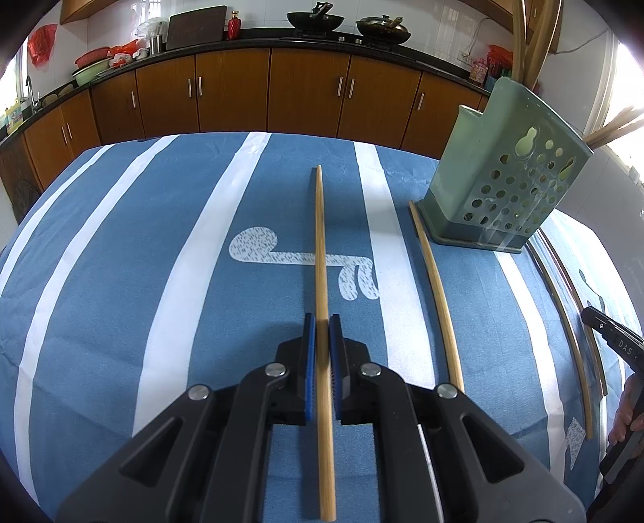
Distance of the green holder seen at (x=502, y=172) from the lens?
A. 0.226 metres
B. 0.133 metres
B. 0.133 metres
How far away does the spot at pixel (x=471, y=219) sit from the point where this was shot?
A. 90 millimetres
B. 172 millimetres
B. 172 millimetres
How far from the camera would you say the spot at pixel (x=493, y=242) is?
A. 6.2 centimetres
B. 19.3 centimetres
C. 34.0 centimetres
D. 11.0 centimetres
B. 19.3 centimetres
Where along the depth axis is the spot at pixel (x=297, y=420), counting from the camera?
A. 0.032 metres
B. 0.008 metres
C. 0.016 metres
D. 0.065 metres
D. 0.065 metres
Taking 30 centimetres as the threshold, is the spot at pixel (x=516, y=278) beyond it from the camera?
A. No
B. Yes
A. No
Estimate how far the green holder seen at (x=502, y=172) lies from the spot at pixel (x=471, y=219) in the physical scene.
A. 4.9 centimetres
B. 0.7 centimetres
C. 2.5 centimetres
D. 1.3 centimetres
A. 4.9 centimetres
